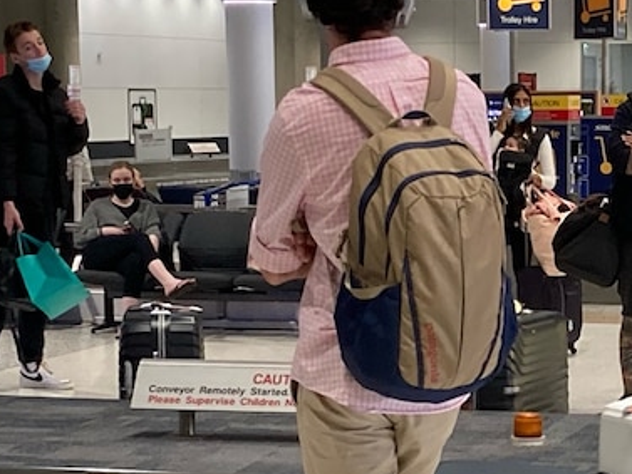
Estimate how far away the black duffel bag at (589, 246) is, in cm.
644.5
